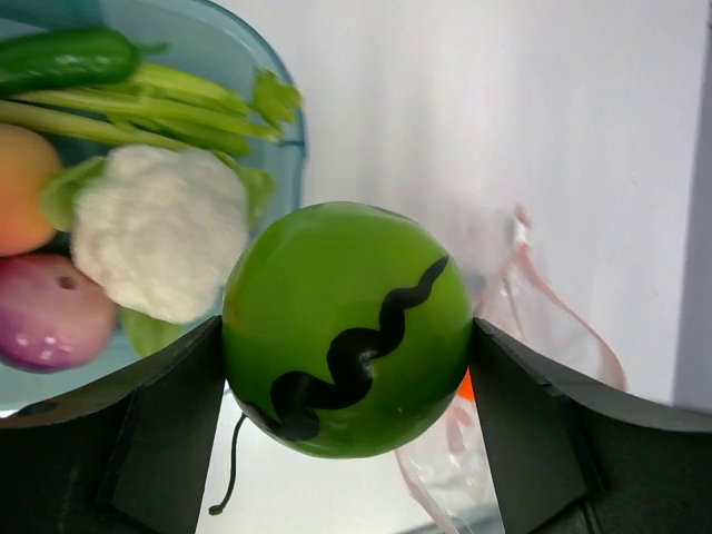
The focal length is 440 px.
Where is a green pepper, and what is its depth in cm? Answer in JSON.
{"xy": [85, 56], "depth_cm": 24.9}
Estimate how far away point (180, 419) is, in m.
0.102
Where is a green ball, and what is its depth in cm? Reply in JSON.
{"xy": [347, 312], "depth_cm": 11.3}
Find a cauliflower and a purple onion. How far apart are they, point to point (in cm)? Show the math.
Cauliflower: at (159, 236), depth ≈ 25.1 cm
Purple onion: at (58, 317), depth ≈ 24.8 cm
Difference across the image ≈ 7.5 cm
Depth difference = 25.1 - 24.8 = 0.3 cm
Distance = sqrt(difference across the image^2 + depth difference^2) = sqrt(7.5^2 + 0.3^2) = 7.5 cm
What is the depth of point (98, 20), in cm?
25.5
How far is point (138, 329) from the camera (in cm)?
29.3
